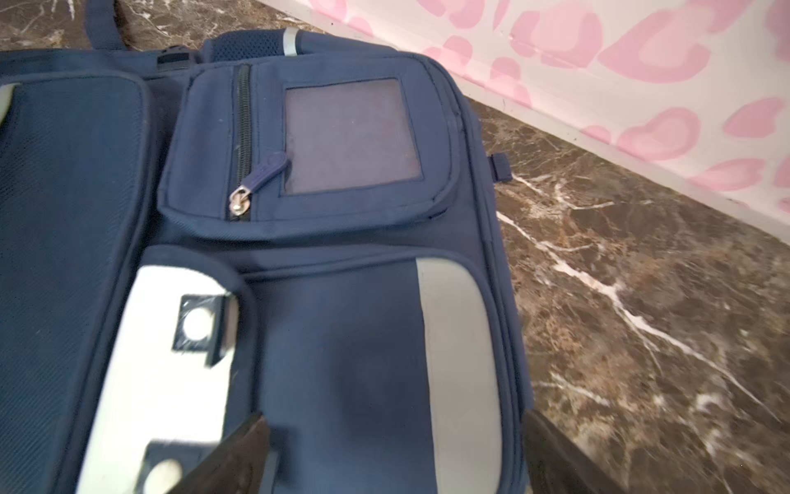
The zip pocket — how long is it? I need it in mm. Digits only.
180
